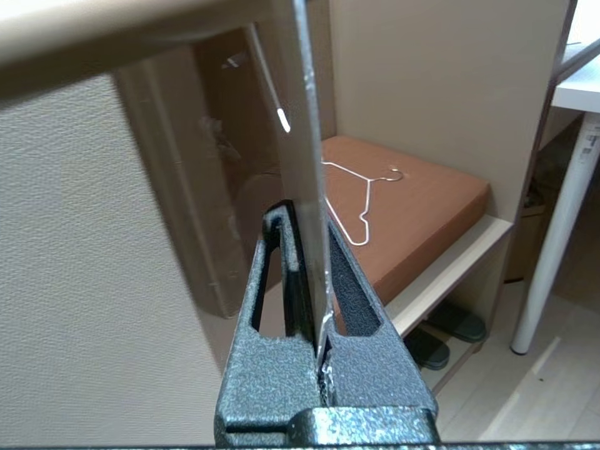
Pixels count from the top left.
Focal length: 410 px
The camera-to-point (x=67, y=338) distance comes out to 162 mm.
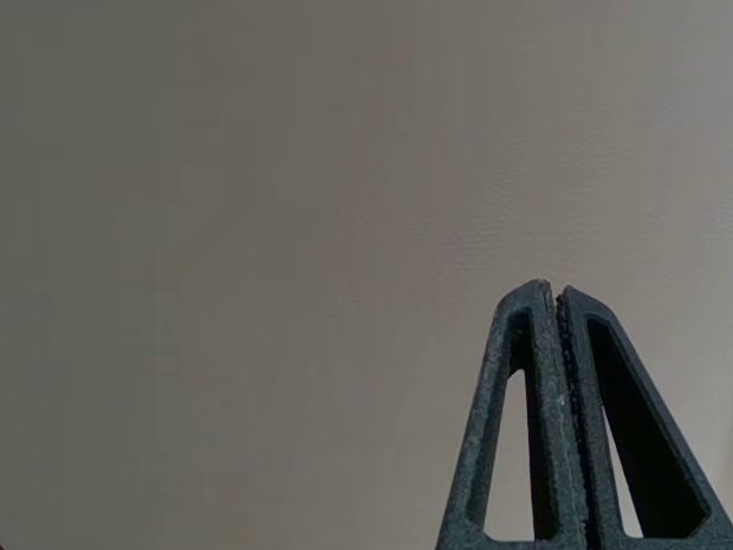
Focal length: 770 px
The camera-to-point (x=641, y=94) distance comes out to 467 mm.
